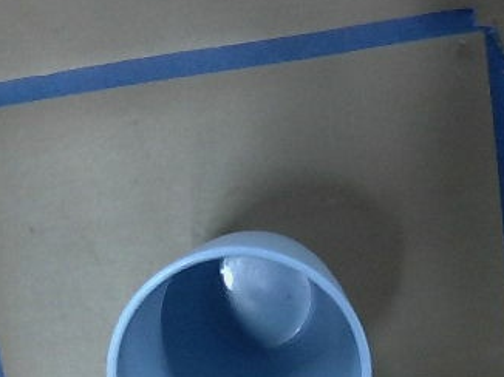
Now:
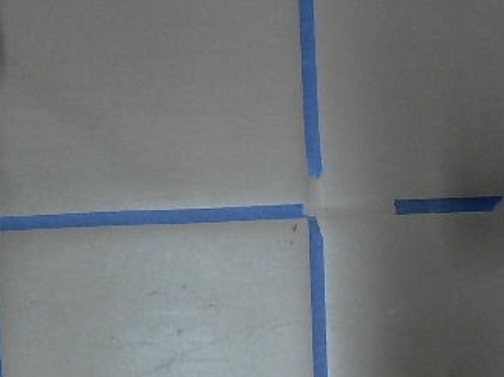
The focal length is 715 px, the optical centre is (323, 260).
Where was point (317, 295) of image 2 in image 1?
out of view
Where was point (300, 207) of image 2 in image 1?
[470, 14]
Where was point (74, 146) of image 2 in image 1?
out of view
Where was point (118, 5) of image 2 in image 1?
out of view
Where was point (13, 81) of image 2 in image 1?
out of view
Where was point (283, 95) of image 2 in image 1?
out of view
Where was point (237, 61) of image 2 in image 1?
out of view
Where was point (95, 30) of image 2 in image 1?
out of view
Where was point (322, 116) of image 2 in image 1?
out of view
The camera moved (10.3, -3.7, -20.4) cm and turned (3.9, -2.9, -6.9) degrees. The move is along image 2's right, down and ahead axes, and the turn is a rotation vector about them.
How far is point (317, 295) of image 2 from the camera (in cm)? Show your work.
Match in image 1: out of view, so can't triangulate
Depth: about 51.0 cm
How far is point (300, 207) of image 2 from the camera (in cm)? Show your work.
Match in image 1: (470, 14)
Lens distortion: small
With the camera's turn undone = (470, 14) rotated by (-3.9, 2.9, 6.9) degrees = (530, 86)
Parallax in x = 530 - 300 = 230 px
Pixels from centre = 530 - 323 = 207 px
Depth = (focal length * move right - pixels from centre * move ahead) / parallax = (715 * 10.3 - 207 * (-20.4)) / 230 = (7364.5 - (-4222.8)) / 230 = 11587.3 / 230 = 50.4 cm
